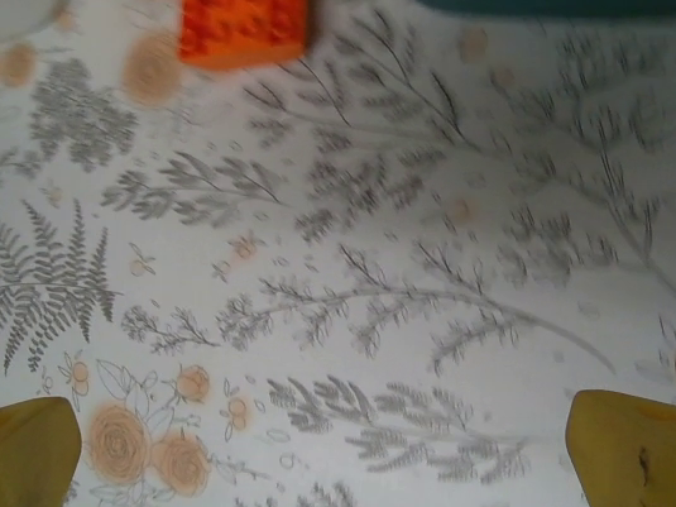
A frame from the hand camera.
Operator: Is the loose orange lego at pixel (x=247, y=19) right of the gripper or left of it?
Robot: Left, that's it.
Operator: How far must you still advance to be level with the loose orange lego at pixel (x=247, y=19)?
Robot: Roughly 16.3 cm.
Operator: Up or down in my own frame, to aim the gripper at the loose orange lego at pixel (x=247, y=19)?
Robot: Shift up.
